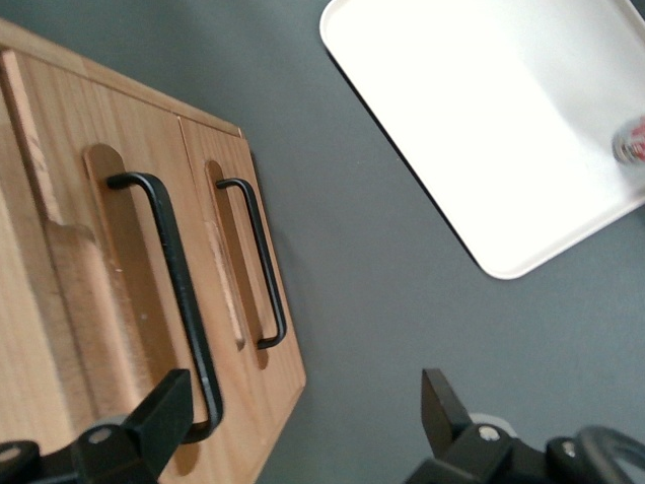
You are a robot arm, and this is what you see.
(1) Distance to the spot at column 388, row 367 exceeds distance to the spot at column 202, row 281 by how much?
Solution: 18.6 centimeters
(2) What's the range from the camera to the spot at column 233, row 61?
Solution: 48.9 centimeters
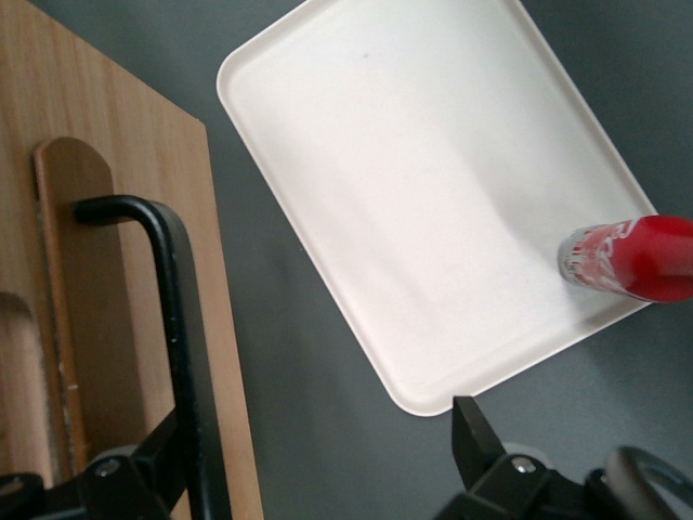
(3) What's the range from the camera to the spot at column 512, row 193?
Solution: 36.8 centimeters
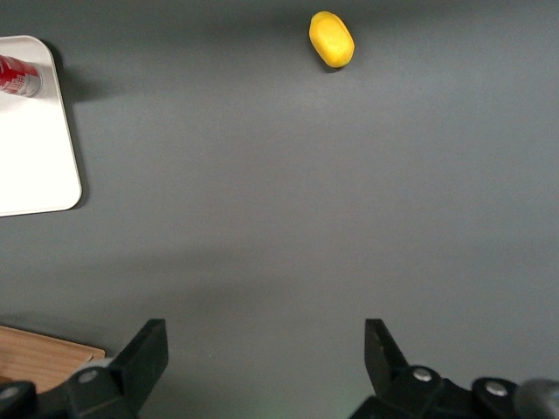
(4) What's the range from the camera to the spot at column 70, row 271?
Solution: 58.5 centimeters
